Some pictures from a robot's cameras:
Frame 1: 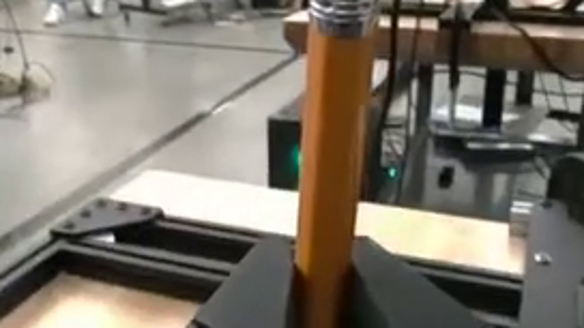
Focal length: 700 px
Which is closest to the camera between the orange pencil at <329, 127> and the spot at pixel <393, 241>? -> The orange pencil at <329, 127>.
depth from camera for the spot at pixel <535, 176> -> 228.0cm.
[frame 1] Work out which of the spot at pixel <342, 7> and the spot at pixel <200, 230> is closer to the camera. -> The spot at pixel <342, 7>.
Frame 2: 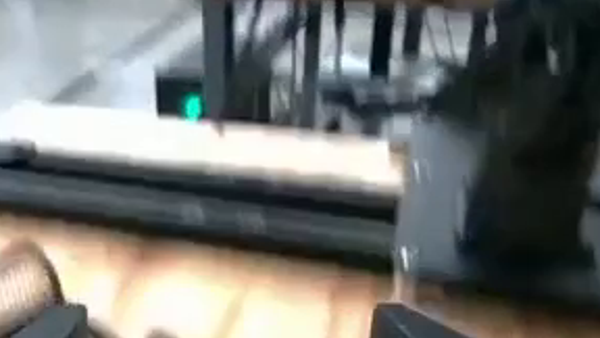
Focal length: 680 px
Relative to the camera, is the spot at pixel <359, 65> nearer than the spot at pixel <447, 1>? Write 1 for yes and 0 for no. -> 0
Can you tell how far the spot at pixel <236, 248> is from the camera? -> 38.3cm.
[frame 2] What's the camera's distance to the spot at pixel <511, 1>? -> 32.1cm.
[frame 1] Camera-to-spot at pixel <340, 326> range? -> 9.5cm.
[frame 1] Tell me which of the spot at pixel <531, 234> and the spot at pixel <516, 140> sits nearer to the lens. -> The spot at pixel <531, 234>.
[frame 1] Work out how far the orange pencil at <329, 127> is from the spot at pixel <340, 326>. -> 2.9cm.
